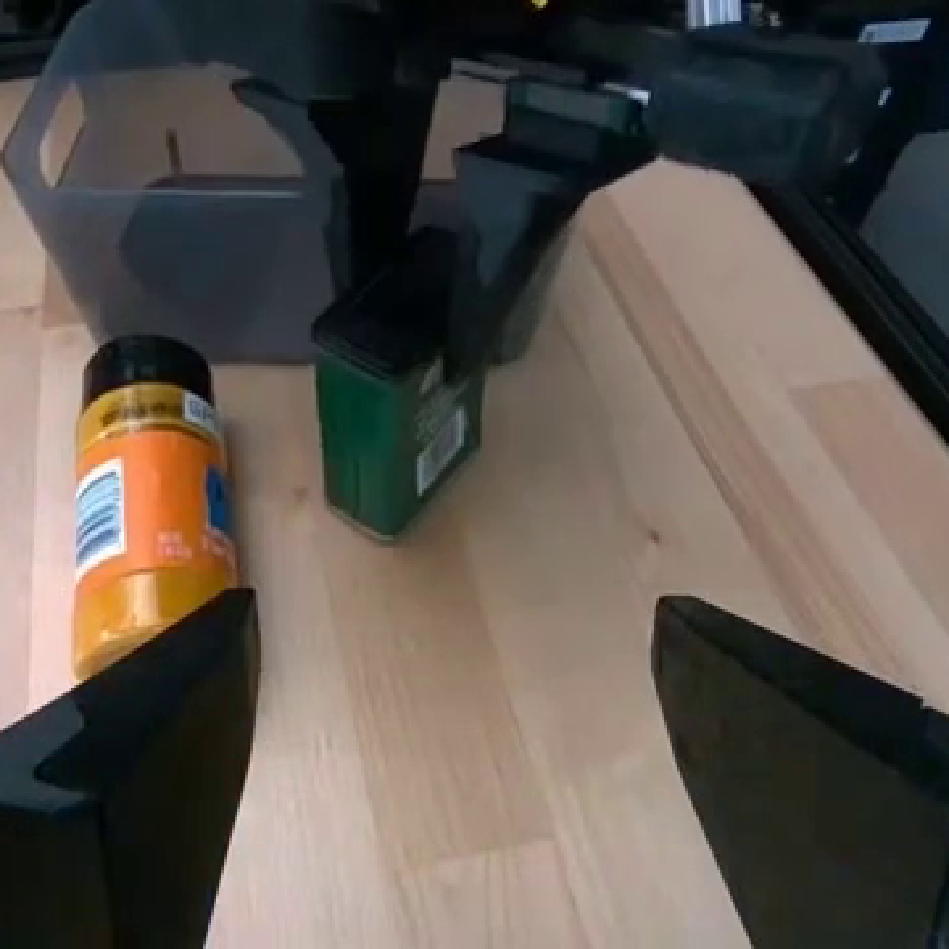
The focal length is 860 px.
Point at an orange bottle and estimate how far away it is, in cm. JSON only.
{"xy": [148, 517], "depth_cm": 24.0}
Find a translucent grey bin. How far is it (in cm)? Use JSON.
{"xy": [167, 159], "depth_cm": 41.0}
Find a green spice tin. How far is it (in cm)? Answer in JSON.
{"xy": [399, 454], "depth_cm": 25.3}
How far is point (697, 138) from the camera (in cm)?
15.8
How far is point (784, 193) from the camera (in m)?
0.41
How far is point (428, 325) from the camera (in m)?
0.23
